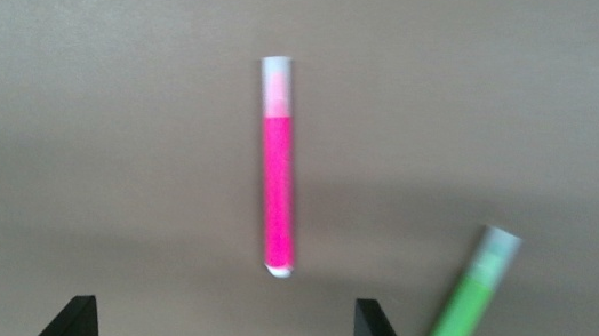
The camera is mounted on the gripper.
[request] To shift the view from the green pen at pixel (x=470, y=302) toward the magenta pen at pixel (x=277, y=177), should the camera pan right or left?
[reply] left
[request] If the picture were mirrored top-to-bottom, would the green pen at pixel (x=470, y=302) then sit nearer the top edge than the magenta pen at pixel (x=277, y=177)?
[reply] yes
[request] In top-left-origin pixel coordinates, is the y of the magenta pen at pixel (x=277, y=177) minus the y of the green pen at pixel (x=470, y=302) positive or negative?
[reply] negative
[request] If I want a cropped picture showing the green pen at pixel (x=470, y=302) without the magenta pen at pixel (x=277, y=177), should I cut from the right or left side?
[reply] left
